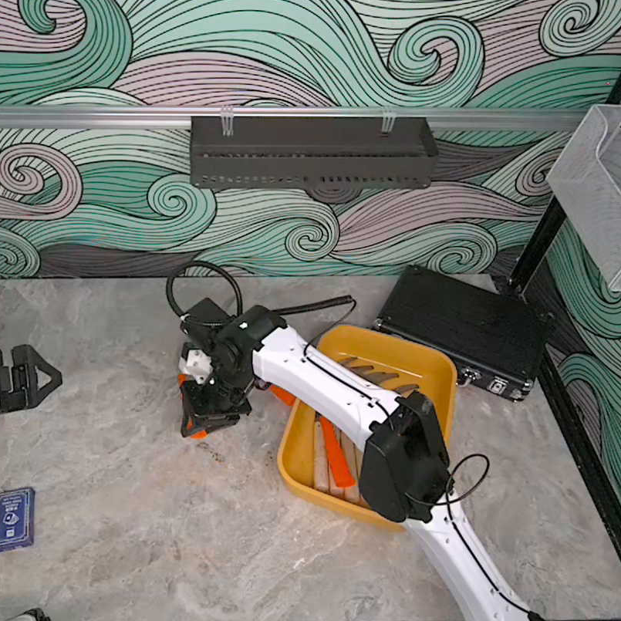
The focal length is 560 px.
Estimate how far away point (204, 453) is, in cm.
97.4
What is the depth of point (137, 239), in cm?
121.4
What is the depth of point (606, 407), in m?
1.005
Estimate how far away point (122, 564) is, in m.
0.849
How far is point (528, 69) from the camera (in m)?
0.925
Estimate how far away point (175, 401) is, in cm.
103.6
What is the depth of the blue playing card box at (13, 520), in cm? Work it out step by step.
Edge pixels: (13, 490), (13, 549)
True span ~ 9.0 cm
Span in pixels = 549 - 490 = 59 px
Depth = focal length * true span / span in pixels = 560 * 9.0 / 59 = 85.4 cm
